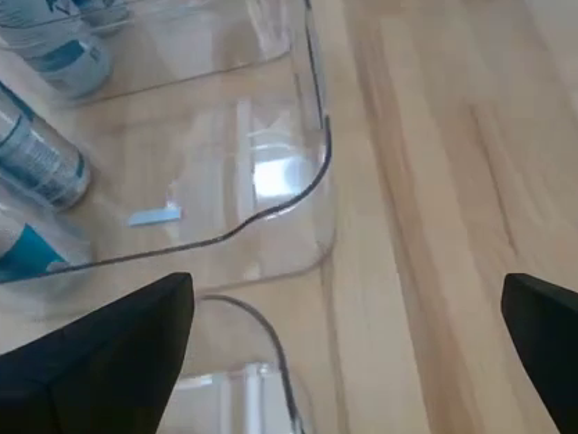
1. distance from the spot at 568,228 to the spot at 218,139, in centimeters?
About 24.7 centimeters.
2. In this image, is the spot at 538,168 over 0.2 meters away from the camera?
yes
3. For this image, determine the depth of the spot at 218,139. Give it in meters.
Depth: 0.345 meters.
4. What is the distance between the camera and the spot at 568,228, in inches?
Roughly 10.2 inches.
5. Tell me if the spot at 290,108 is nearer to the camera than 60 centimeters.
yes
